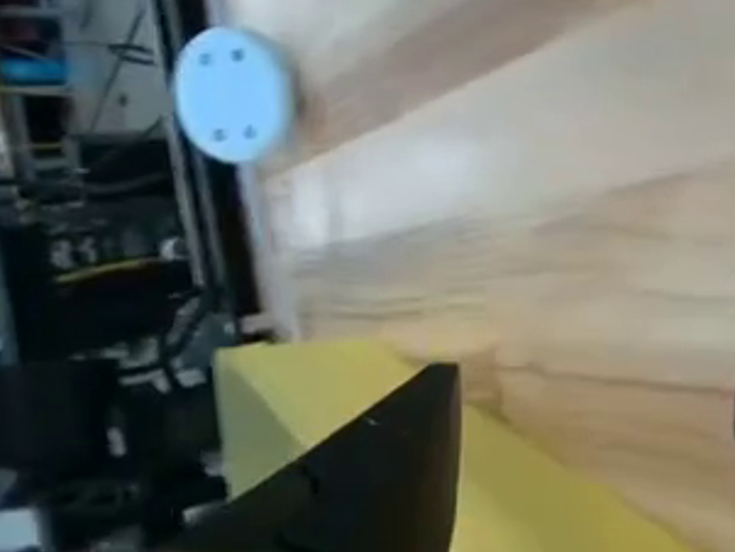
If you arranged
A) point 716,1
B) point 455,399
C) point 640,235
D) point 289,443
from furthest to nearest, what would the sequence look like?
point 289,443
point 640,235
point 716,1
point 455,399

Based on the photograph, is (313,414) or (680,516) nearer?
(680,516)

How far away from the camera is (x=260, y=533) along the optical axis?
0.212 ft

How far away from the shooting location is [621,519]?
0.732 ft

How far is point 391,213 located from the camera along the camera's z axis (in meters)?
0.342

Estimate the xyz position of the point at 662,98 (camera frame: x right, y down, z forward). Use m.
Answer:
(0.072, -0.044, 0.185)

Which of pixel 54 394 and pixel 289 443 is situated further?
pixel 54 394

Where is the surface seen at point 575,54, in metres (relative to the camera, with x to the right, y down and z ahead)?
(0.058, -0.062, 0.214)

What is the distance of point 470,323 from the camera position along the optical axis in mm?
298

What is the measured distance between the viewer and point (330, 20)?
0.365m

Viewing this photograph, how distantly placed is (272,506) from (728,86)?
145mm

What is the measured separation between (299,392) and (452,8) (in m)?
0.157

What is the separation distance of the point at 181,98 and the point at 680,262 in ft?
1.043

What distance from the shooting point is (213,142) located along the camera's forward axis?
43.8 cm

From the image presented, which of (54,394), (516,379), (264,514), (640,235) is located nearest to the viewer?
(264,514)

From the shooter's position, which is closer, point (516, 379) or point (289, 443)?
point (516, 379)

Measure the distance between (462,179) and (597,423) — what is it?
10.0 centimetres

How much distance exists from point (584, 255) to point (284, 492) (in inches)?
6.72

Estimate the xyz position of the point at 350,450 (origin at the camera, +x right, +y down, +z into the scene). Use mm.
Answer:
(-1, 17, 80)

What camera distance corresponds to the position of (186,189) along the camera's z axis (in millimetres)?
595

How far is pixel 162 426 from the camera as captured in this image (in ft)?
1.744

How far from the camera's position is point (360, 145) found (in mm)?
362

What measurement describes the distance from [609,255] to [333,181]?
0.205m
